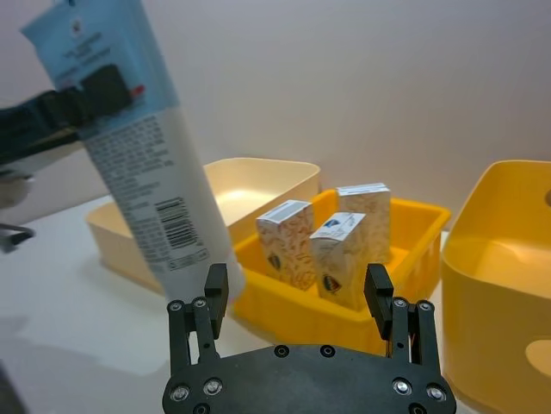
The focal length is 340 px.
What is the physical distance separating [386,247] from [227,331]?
21.9 cm

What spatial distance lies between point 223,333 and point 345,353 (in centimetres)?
26.5

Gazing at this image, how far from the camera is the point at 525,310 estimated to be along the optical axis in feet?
0.65

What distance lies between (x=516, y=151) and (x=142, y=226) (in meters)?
0.45

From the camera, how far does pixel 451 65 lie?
16.90 inches

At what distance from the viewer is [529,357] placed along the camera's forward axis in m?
0.21

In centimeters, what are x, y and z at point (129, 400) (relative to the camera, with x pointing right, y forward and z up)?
(-13.3, 30.3, -17.5)

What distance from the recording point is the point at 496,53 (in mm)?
396

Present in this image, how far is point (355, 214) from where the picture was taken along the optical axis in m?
0.34

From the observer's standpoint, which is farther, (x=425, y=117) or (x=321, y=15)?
(x=321, y=15)

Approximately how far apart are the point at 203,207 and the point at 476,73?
0.41 meters

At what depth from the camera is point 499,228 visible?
0.45 m

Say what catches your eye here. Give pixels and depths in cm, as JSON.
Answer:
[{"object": "tube", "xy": [147, 147], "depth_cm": 16.3}, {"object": "cartons", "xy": [288, 241], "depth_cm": 36.5}]

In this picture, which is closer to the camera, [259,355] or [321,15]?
[259,355]

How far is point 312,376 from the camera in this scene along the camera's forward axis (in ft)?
0.37

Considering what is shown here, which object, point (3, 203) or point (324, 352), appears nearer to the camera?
point (324, 352)

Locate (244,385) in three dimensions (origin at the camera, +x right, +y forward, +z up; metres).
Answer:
(-0.011, 0.111, -0.059)

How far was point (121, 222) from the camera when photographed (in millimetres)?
559
